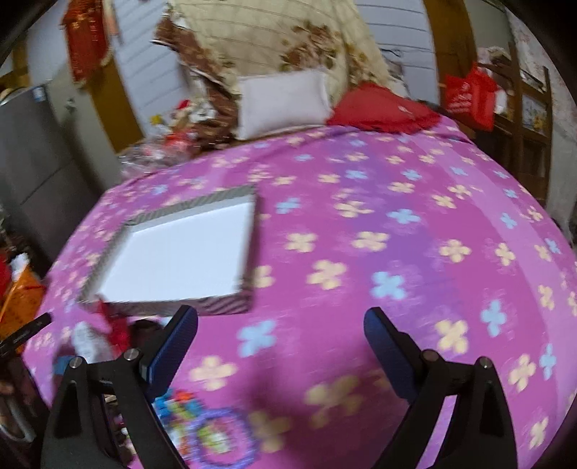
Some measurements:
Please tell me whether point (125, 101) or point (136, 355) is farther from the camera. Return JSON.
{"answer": "point (125, 101)"}
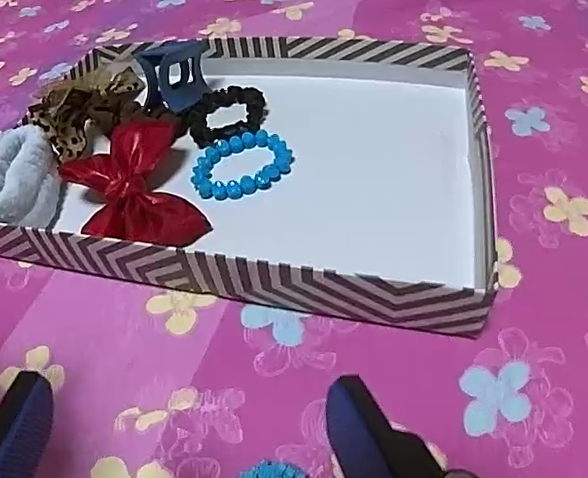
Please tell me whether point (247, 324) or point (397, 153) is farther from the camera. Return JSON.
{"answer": "point (397, 153)"}
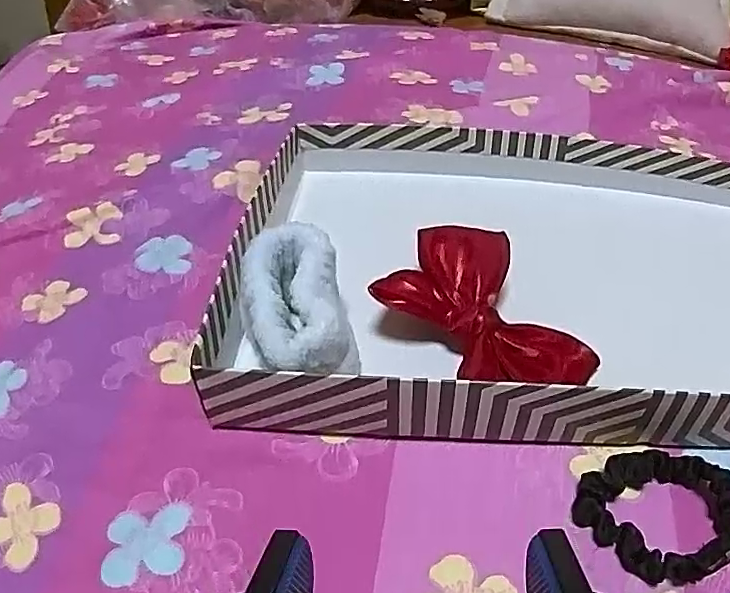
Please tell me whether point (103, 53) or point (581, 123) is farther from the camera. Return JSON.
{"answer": "point (103, 53)"}
